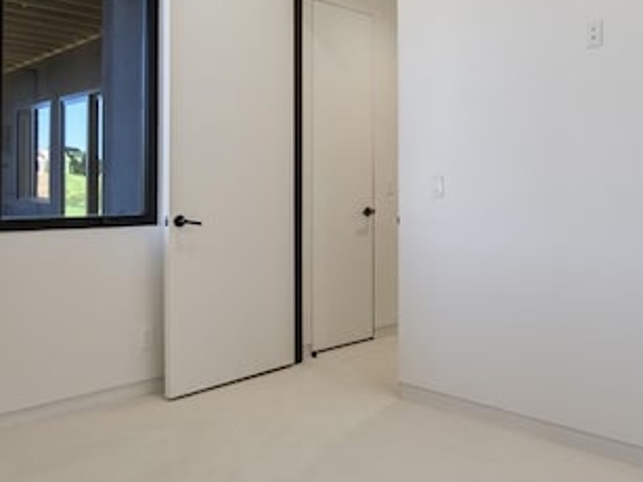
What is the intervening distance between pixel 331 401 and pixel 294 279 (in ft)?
3.13

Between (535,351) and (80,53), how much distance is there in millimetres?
2844

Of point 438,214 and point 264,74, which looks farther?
point 264,74

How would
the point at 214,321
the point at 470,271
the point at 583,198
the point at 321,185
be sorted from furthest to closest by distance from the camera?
1. the point at 321,185
2. the point at 214,321
3. the point at 470,271
4. the point at 583,198

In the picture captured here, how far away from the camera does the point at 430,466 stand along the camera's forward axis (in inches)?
102

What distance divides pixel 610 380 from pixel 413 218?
123 centimetres

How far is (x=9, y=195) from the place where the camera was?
3.16 metres

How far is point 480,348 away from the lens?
10.1 ft

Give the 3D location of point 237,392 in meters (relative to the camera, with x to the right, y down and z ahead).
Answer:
(-0.44, 0.81, 3.58)

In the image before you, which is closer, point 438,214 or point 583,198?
point 583,198

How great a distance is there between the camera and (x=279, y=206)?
156 inches

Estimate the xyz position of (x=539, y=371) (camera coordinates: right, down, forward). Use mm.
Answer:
(985, 582, 2847)

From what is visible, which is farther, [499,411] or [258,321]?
[258,321]

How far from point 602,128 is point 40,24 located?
282 centimetres

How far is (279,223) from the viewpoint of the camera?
3.98 m

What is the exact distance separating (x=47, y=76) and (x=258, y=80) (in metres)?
1.13

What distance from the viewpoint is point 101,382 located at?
345 cm

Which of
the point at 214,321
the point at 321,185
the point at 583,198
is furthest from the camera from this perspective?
the point at 321,185

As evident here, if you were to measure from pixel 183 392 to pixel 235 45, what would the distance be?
6.38 feet

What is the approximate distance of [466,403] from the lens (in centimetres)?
316

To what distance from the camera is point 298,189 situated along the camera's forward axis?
408 cm

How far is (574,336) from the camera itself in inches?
107

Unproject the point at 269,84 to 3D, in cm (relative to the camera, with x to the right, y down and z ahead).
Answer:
(-31, -96, 384)
